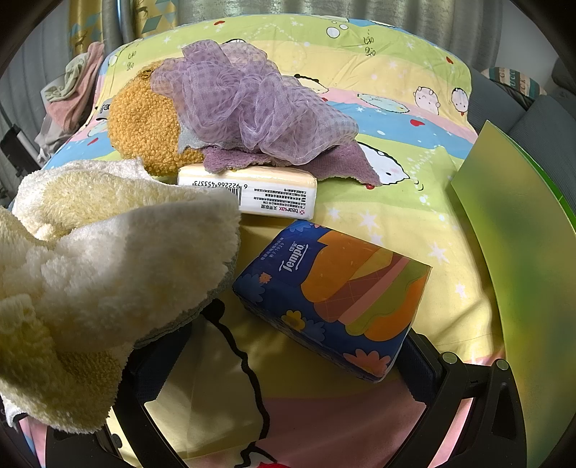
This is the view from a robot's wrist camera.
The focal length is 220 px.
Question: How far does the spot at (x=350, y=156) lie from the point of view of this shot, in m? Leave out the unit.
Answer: 0.159

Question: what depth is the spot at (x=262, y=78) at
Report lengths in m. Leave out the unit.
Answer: 0.089

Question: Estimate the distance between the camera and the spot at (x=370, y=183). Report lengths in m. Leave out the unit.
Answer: 0.165

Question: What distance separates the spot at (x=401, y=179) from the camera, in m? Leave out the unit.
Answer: 0.174

